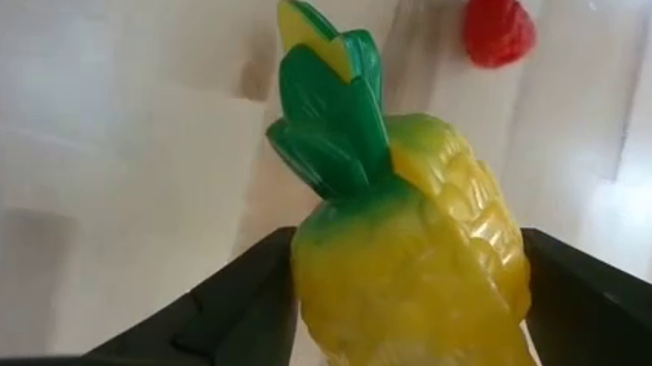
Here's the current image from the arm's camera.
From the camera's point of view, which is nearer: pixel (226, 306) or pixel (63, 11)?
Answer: pixel (226, 306)
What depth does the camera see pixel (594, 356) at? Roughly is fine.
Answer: about 3 inches
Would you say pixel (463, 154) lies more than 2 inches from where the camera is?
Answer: yep
